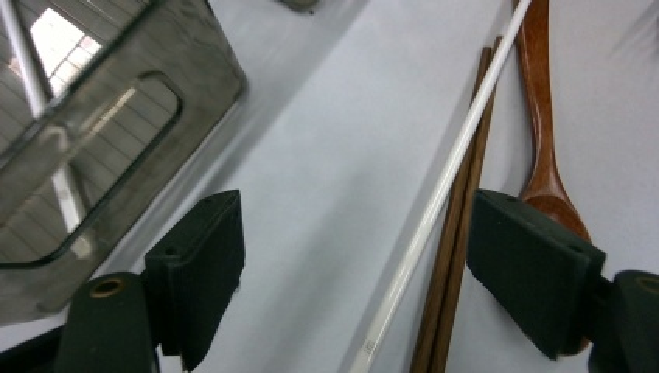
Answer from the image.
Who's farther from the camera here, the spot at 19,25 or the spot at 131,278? the spot at 19,25
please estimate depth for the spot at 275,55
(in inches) 7.1 inches
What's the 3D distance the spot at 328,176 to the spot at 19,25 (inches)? 7.7 inches
